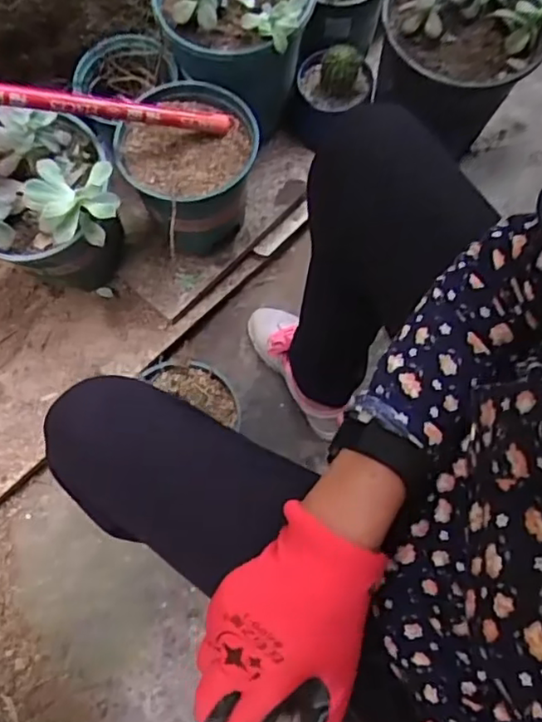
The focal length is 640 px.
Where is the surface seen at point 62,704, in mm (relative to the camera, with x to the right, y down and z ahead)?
(-271, 448, 794)

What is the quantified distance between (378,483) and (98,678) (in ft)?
2.034

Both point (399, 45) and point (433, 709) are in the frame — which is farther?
point (399, 45)

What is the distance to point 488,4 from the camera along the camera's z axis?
2.828ft

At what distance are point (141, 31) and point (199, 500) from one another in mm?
671

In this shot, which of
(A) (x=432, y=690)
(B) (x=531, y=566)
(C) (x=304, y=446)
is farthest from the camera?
(C) (x=304, y=446)

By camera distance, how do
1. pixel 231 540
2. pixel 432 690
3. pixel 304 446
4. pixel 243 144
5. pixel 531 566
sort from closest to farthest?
pixel 531 566, pixel 432 690, pixel 231 540, pixel 243 144, pixel 304 446

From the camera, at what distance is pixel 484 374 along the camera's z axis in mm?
402

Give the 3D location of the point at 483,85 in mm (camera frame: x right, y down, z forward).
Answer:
(265, -347, 853)

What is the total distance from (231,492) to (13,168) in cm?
52.5

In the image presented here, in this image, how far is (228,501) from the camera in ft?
1.634

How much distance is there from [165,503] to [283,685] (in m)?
0.178

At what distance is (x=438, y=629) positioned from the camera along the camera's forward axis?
404 millimetres

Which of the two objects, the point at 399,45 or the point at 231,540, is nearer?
the point at 231,540

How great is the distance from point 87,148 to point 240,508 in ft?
1.653

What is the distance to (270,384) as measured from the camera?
0.953 metres

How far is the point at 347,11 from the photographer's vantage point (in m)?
0.906

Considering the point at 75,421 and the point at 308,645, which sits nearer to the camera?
the point at 308,645

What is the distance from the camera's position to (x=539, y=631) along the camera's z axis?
0.940ft

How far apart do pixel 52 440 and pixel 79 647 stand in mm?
455

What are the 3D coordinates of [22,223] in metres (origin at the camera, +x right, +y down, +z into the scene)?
(-0.310, -0.171, 0.782)

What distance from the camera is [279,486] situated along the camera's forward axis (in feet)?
1.686

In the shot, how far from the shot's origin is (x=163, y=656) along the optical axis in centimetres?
82.1
